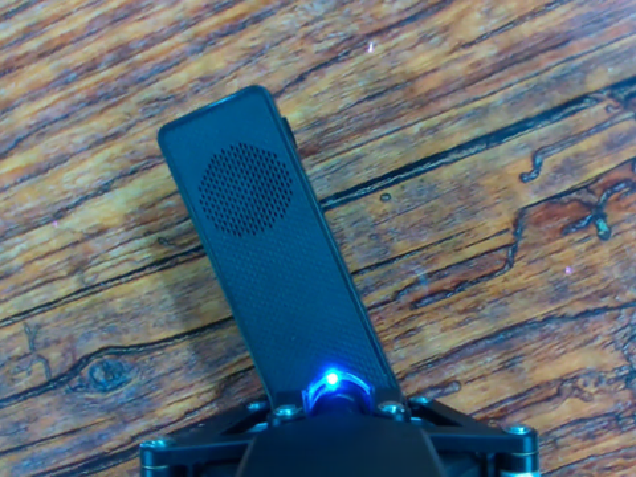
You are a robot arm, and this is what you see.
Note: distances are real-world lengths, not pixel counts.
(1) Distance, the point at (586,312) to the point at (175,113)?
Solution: ~25.7 centimeters
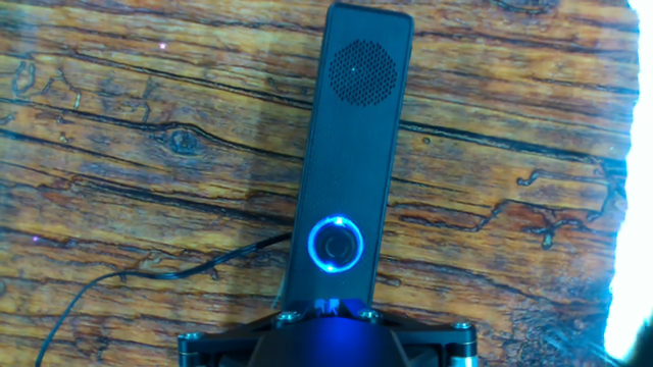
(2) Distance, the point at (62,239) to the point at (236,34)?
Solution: ~21.4 centimeters
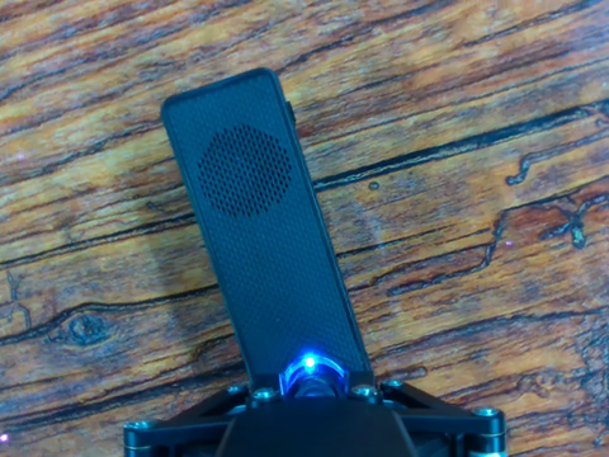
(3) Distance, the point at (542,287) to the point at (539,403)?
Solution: ~6.9 centimeters
